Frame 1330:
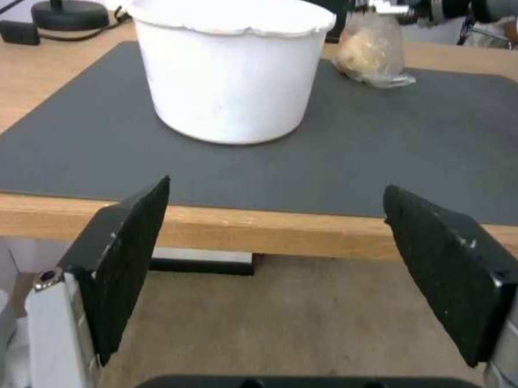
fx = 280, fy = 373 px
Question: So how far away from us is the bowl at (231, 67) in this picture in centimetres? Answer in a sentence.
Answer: The photo places the bowl at (231, 67) at a depth of 24.0 cm.

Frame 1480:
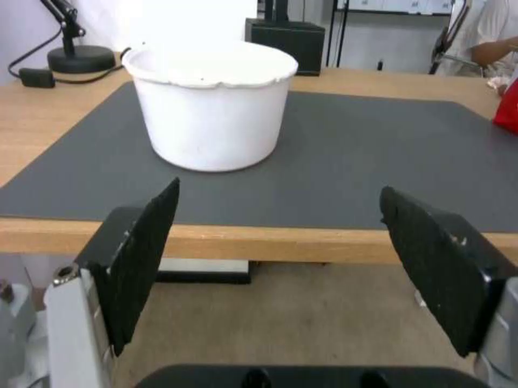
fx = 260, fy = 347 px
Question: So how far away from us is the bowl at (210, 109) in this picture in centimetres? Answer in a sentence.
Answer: Along the camera's viewing axis, the bowl at (210, 109) is 28.2 cm out.

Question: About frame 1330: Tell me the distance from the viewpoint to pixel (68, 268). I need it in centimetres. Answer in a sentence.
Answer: From where the picture was taken, pixel (68, 268) is about 7.4 cm away.

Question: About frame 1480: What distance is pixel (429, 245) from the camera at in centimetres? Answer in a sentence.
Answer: From where the picture was taken, pixel (429, 245) is about 9.0 cm away.

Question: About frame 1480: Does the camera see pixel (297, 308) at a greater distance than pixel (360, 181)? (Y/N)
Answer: Y

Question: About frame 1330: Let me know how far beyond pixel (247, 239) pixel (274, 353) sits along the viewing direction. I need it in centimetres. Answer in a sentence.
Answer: The distance from the camera to pixel (274, 353) minus the distance to pixel (247, 239) comes out to 73.9 cm.

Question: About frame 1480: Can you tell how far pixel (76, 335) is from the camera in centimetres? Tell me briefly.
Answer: The z-distance from the camera to pixel (76, 335) is 6.1 cm.

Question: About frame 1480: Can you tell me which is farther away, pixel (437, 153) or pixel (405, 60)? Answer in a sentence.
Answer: Between pixel (437, 153) and pixel (405, 60), the more distant from the lens is pixel (405, 60).

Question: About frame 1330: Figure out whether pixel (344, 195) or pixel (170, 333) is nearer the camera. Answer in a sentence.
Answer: Of pixel (170, 333) and pixel (344, 195), the one in front from the camera's view is pixel (344, 195).

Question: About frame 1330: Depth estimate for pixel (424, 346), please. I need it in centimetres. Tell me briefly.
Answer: Looking through the camera, pixel (424, 346) is about 103.5 cm away.

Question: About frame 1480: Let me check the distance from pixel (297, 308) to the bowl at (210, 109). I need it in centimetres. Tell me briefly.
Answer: Straight-line distance, pixel (297, 308) to the bowl at (210, 109): 98.7 cm.

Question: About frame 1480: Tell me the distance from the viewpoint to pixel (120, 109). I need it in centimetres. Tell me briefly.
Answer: The scene depth at pixel (120, 109) is 45.4 cm.

